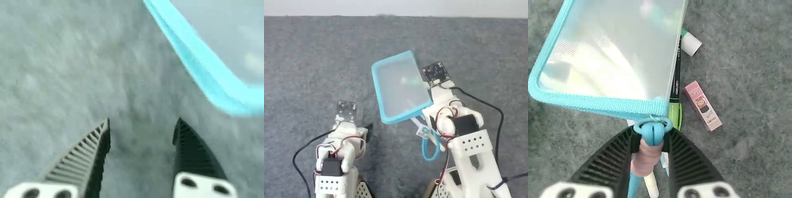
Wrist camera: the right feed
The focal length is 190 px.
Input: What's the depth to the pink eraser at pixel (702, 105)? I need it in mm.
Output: 212 mm
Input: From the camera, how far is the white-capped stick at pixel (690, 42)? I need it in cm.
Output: 21.4 cm
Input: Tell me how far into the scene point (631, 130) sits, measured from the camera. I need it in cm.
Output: 12.0 cm
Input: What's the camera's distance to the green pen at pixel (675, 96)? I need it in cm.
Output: 21.4 cm
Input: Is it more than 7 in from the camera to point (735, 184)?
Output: yep
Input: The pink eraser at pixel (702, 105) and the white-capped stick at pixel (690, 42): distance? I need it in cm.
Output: 7.3 cm
